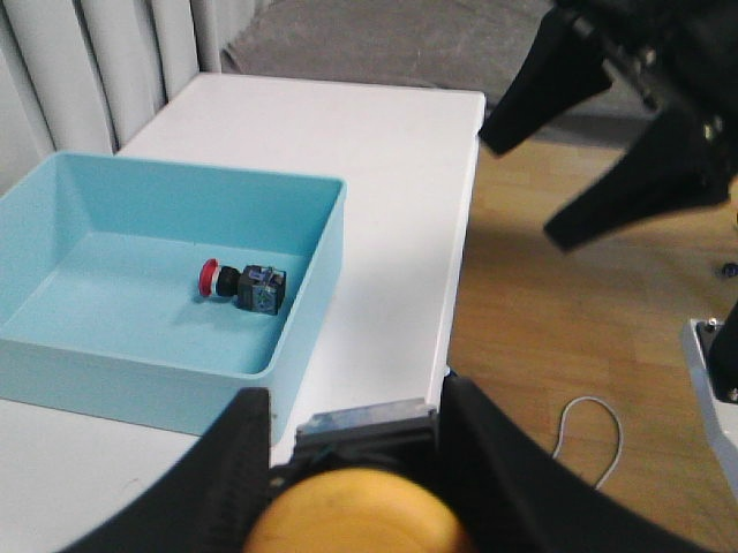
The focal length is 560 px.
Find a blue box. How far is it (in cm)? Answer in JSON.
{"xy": [111, 334], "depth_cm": 50.3}
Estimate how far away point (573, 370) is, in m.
1.272
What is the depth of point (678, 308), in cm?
141.6
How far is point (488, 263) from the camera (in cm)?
151.2
